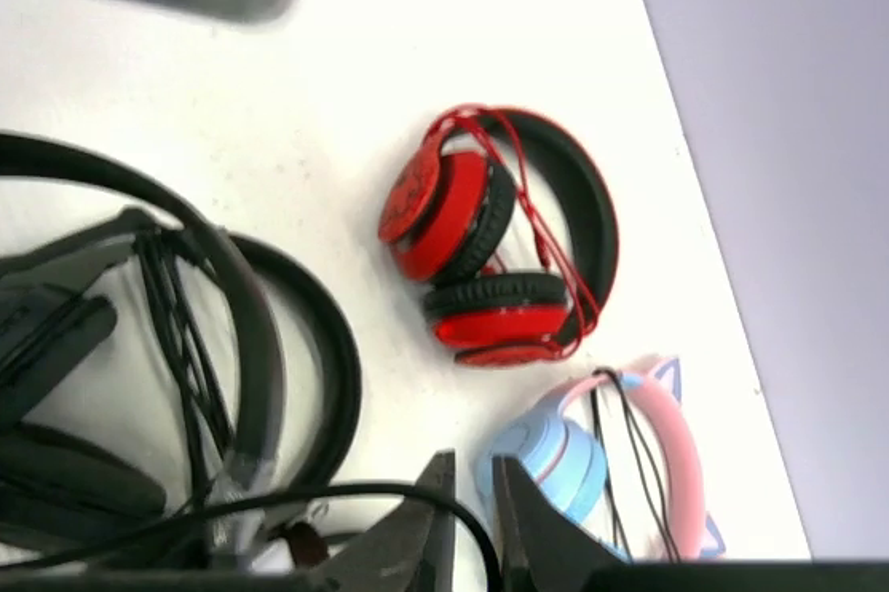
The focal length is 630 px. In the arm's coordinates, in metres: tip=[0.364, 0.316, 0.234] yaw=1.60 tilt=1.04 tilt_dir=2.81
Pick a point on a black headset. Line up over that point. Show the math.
Black headset: pixel (37, 485)
Spot straight below the gripper: (253, 442)
Gap right in the picture ≈ -0.097 m
Gap up in the picture ≈ -0.014 m
Picture right, in the arm's axes = (cos(yaw), sin(yaw)) = (cos(1.60), sin(1.60)) = (-0.029, 1.000)
Picture up, in the arm's axes = (-sin(yaw), cos(yaw)) = (-1.000, -0.029)
Move = gap right · picture right + gap up · picture up = -0.097 · (-0.029, 1.000) + (-0.014) · (-1.000, -0.029) = (0.017, -0.097) m
Target = tip + move = (0.364, 0.316) + (0.017, -0.097) = (0.381, 0.219) m
Distance to move = √(0.017² + (-0.097)²) = 0.098 m
Lined up before the move (within 0.02 m)? 0.098 ≥ 0.02, so no
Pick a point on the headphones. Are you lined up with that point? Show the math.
Headphones: pixel (447, 209)
Spot straight below the gripper: (253, 442)
Gap right in the picture ≈ 0.084 m
Gap up in the picture ≈ 0.126 m
Picture right, in the arm's axes = (cos(yaw), sin(yaw)) = (cos(1.60), sin(1.60)) = (-0.029, 1.000)
Picture up, in the arm's axes = (-sin(yaw), cos(yaw)) = (-1.000, -0.029)
Move = gap right · picture right + gap up · picture up = 0.084 · (-0.029, 1.000) + 0.126 · (-1.000, -0.029) = (-0.128, 0.080) m
Target = tip + move = (0.364, 0.316) + (-0.128, 0.080) = (0.236, 0.396) m
Distance to move = √((-0.128)² + 0.080²) = 0.151 m
Lined up (within 0.02 m)? 0.151 ≥ 0.02, so no
